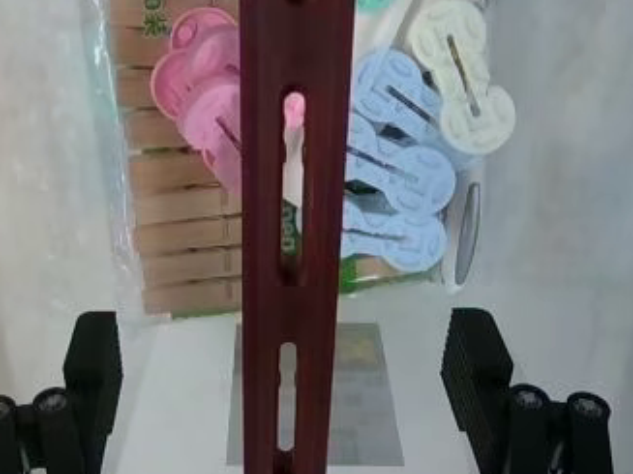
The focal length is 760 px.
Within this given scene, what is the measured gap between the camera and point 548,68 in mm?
298

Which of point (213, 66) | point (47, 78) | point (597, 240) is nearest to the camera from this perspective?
point (213, 66)

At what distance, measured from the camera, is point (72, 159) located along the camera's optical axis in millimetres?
301

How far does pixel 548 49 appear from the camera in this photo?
0.29m

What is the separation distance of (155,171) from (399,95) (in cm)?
9.4

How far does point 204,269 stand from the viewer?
1.008ft

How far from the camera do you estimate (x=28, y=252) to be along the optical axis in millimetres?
322

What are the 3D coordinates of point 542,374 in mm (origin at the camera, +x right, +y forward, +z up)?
(104, 362, -64)

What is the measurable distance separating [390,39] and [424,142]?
0.04 meters

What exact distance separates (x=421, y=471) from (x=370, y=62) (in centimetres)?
14.1

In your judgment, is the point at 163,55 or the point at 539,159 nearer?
the point at 163,55

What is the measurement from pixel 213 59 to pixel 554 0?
127 mm

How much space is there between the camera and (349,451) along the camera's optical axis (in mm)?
267

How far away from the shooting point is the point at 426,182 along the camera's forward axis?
280 mm

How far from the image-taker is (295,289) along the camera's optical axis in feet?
0.51

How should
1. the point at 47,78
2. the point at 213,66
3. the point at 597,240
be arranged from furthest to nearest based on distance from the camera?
the point at 597,240
the point at 47,78
the point at 213,66

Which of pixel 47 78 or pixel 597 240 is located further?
pixel 597 240

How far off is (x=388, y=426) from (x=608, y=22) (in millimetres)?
167

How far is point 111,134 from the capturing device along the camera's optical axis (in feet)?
0.96

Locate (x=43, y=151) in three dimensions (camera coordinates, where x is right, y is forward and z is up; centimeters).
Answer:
(-11.1, 30.0, 3.5)

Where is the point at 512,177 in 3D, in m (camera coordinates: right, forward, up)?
(0.078, 0.318, 0.024)

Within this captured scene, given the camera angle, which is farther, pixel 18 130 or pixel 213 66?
pixel 18 130

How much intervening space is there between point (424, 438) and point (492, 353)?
0.11 m
